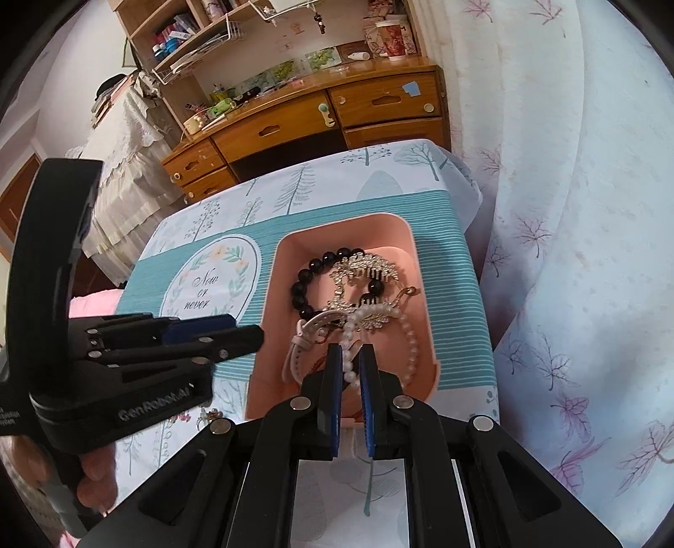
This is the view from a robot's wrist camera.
Q1. how far away is the surface at column 320, row 159 from the camera in this shot
(Unit: centimetres) Just the number.
A1. 42.1

Q2. Which one is more in the foreground, the surface at column 366, row 133 or the surface at column 487, row 167?
A2. surface at column 487, row 167

Q3. If I drew a straight line from the surface at column 421, row 97 to the surface at column 363, row 78, how long would it be, in centimetres? Just the number.
A3. 18.8

Q4. What depth would a depth sensor at the camera report for the surface at column 510, row 347, in centimetres? Just the number.
A4. 34.3

Q5. When you look at this picture and think about how far things are from the camera, which would you say is nearer, the surface at column 421, row 97 or the surface at column 564, row 326?
A5. surface at column 564, row 326

Q6. Distance of the surface at column 510, row 347 relative to the surface at column 366, row 133, in centimetres? Just the number.
A6. 76.8

